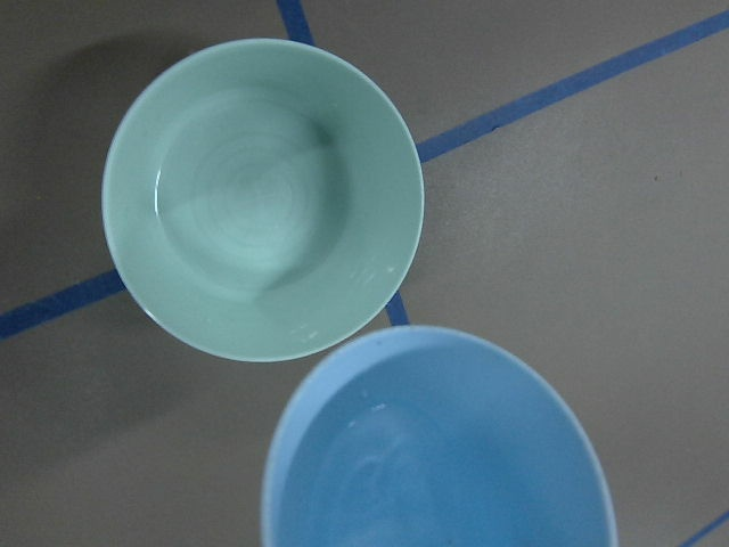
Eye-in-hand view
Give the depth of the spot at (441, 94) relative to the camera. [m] 0.250 m
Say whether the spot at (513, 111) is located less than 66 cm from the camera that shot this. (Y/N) Y
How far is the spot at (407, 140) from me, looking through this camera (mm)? 207 mm
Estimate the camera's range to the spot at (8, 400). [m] 0.206 m
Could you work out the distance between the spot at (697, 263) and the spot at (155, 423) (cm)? 36.1 cm
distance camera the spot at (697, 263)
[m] 0.368 m
